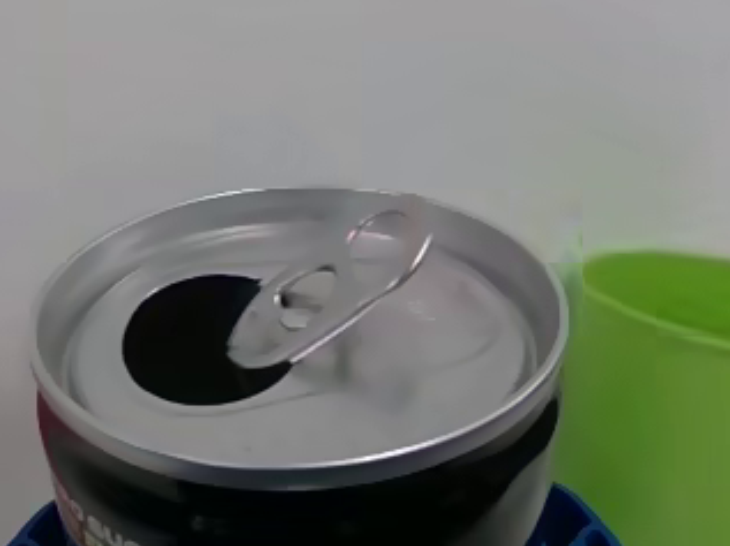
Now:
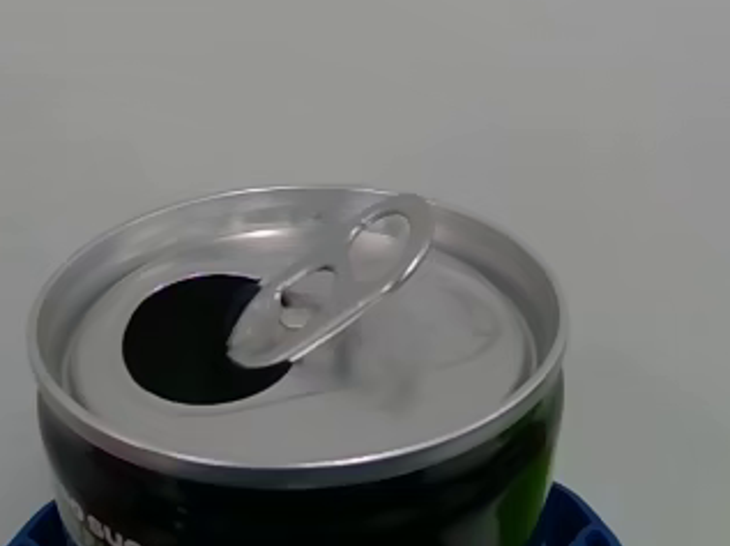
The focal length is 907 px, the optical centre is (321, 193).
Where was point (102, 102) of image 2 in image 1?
out of view
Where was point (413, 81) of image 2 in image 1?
out of view
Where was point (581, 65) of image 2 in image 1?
out of view
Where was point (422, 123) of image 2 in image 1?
out of view
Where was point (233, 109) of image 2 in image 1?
out of view
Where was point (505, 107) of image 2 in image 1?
out of view
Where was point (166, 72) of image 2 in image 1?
out of view
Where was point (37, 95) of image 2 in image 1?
out of view
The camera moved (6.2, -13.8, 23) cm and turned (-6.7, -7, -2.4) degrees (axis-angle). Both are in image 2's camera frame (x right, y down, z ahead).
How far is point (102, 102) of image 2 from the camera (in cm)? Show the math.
Same point in image 1: out of view, so can't triangulate
Depth ≈ 17.5 cm
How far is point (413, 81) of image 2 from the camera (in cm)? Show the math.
Same point in image 1: out of view, so can't triangulate
Depth ≈ 19.3 cm
